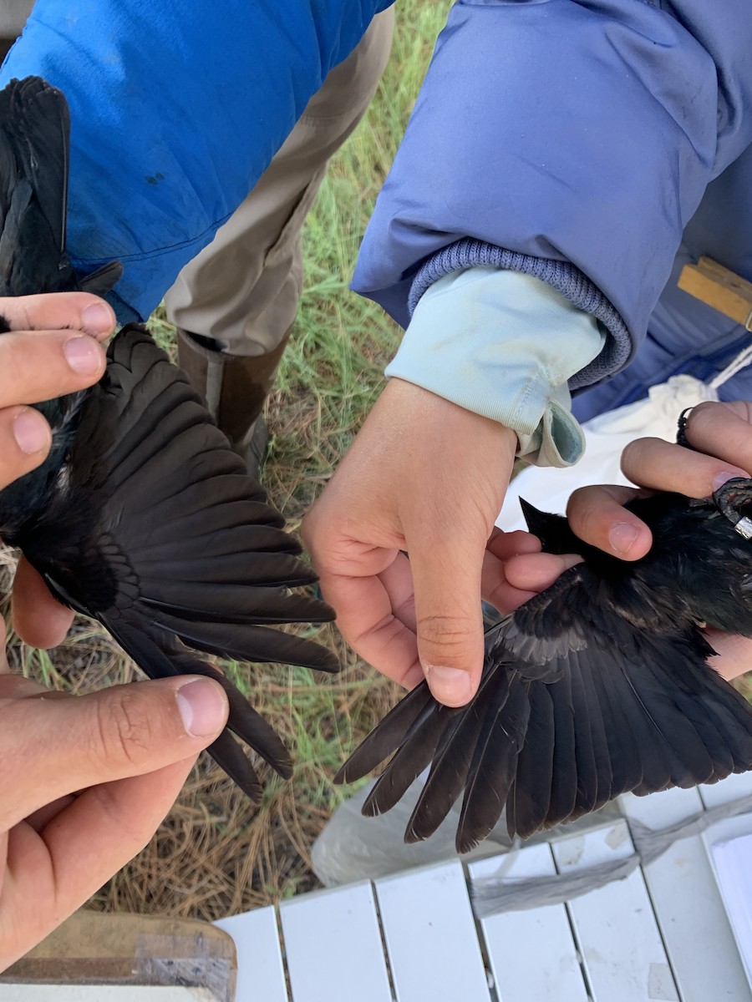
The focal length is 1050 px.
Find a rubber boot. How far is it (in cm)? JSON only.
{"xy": [231, 392], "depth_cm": 80.0}
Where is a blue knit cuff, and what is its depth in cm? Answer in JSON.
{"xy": [548, 275], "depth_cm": 46.7}
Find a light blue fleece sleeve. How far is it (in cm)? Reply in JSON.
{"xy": [505, 355], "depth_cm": 47.3}
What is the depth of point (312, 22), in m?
0.480
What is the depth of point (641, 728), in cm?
56.4
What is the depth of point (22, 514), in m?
0.516
